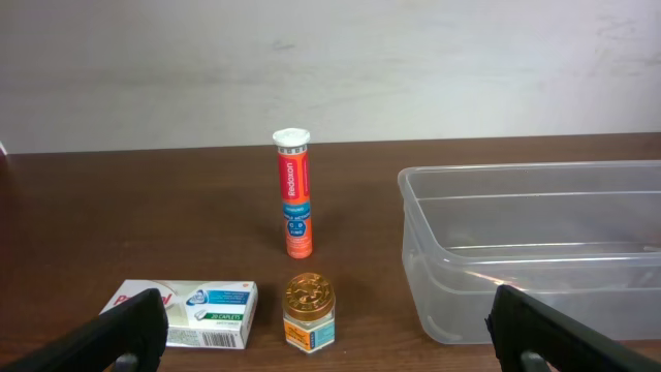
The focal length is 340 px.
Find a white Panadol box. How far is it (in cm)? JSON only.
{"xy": [210, 306], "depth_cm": 26.7}
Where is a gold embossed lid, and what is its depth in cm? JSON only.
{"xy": [308, 301], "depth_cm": 24.5}
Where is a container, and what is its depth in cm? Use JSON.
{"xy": [540, 227], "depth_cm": 35.4}
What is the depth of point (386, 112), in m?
0.606
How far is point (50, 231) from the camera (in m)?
0.401
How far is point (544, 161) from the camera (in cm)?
54.9
